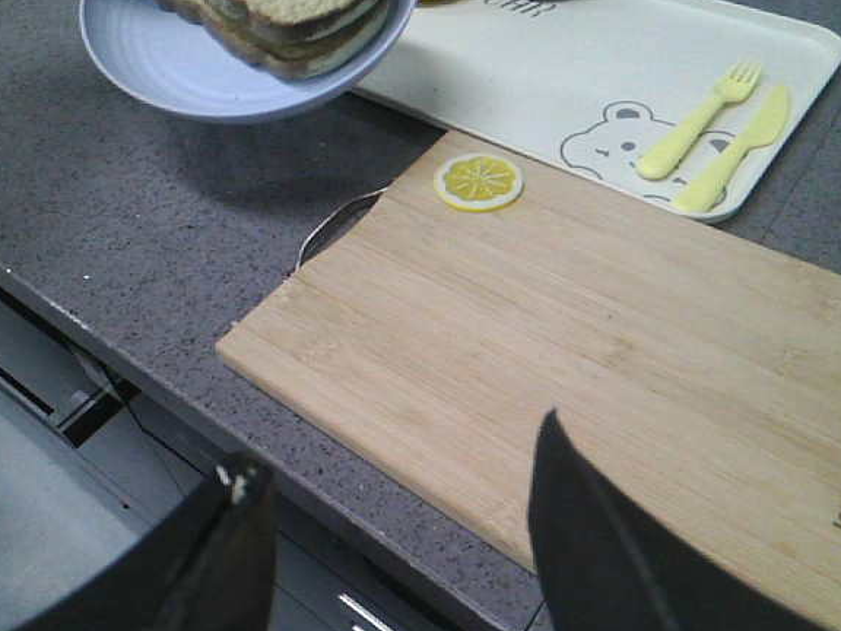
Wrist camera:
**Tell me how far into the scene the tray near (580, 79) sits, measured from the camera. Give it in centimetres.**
~56.8 centimetres

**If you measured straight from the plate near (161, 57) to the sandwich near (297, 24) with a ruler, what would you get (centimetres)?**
~11.4 centimetres

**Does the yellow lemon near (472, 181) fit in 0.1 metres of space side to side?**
yes

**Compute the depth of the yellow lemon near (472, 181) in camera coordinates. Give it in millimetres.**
~472 millimetres

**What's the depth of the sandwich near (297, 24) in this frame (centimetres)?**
~43.9 centimetres

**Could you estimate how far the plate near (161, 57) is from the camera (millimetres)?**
~494 millimetres

